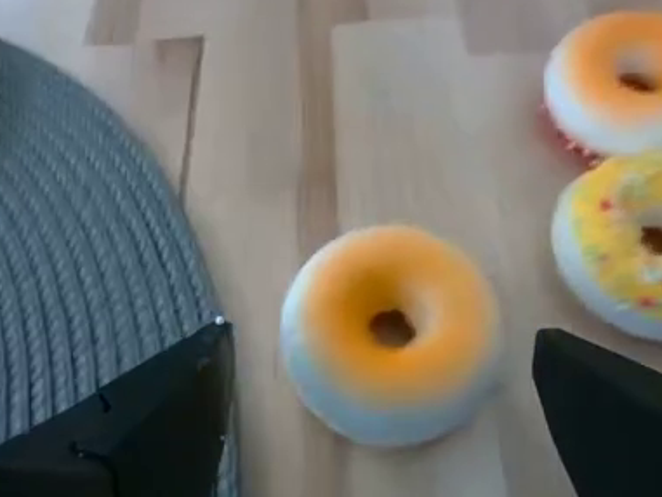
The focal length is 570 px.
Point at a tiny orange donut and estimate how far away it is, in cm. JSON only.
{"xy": [391, 304], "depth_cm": 12.6}
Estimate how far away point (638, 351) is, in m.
0.13
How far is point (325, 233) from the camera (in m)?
0.15
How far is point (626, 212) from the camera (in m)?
0.13
